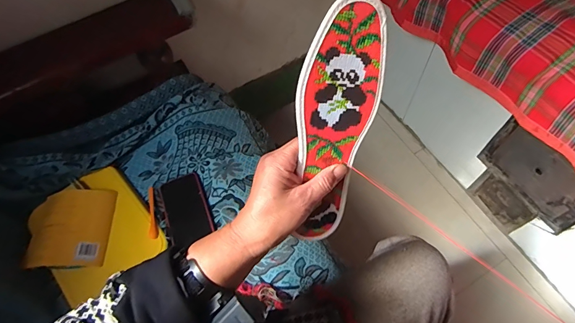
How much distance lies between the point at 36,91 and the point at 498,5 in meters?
0.940

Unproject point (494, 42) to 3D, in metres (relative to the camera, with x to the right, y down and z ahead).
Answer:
(0.424, -0.243, 0.709)

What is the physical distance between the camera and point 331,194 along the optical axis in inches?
14.41

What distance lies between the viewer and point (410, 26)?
86.6cm

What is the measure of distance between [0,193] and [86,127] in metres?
0.184

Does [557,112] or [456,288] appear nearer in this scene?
[557,112]

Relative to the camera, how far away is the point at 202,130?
0.761 m

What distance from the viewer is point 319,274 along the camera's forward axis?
24.66 inches

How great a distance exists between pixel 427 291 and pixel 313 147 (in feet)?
1.114

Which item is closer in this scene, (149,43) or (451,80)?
(149,43)

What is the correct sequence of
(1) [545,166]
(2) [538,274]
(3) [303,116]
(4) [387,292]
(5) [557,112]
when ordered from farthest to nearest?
(2) [538,274] → (1) [545,166] → (5) [557,112] → (4) [387,292] → (3) [303,116]

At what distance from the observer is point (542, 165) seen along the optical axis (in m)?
0.822

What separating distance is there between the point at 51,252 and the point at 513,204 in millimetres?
1081

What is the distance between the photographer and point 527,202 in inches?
36.13

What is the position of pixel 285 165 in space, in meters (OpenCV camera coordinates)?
(-0.002, 0.003, 0.318)

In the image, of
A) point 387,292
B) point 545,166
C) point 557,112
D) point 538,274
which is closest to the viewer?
point 387,292

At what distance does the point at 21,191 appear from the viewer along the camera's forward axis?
2.246ft

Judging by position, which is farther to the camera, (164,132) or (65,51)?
(164,132)

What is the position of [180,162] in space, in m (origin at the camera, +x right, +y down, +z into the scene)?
(-0.217, 0.002, 0.739)

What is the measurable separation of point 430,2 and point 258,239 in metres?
0.729

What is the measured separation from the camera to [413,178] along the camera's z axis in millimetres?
1135

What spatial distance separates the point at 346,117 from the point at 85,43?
1.990ft

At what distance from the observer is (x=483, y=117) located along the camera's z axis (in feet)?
3.189
